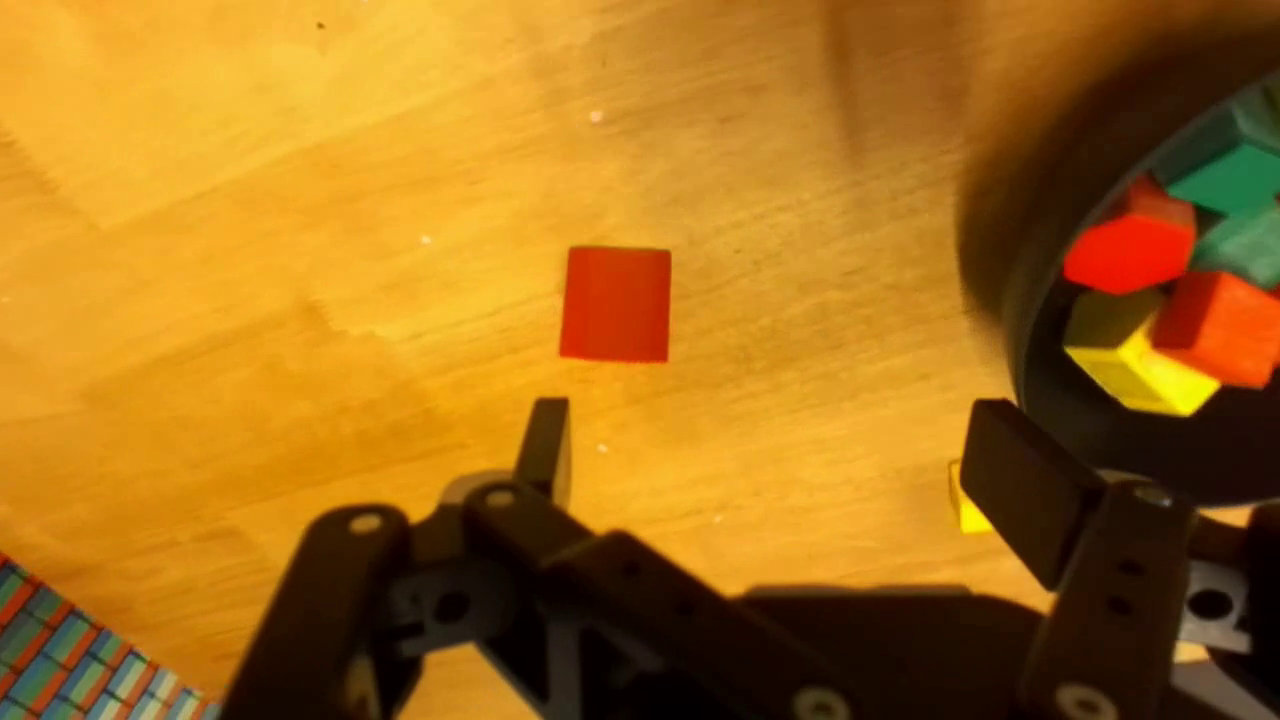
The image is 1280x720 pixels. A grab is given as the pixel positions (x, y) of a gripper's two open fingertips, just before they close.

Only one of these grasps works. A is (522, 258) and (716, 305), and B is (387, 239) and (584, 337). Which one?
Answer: A

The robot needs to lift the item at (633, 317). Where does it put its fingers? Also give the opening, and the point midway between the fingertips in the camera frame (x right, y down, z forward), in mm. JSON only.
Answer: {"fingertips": [[519, 303], [718, 290]], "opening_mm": 79, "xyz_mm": [-10, -26, 288]}

